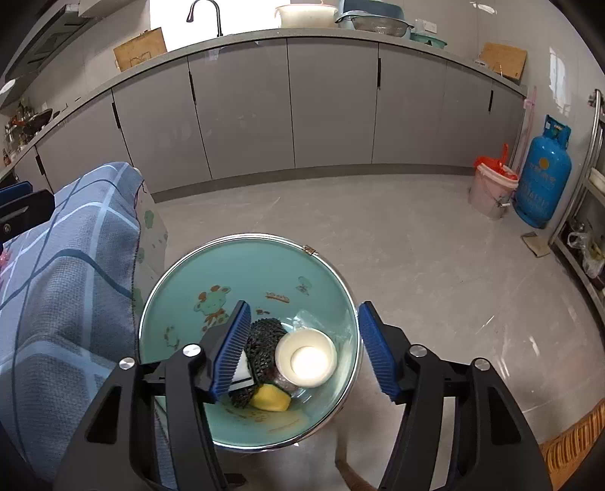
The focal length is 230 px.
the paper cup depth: 26 centimeters
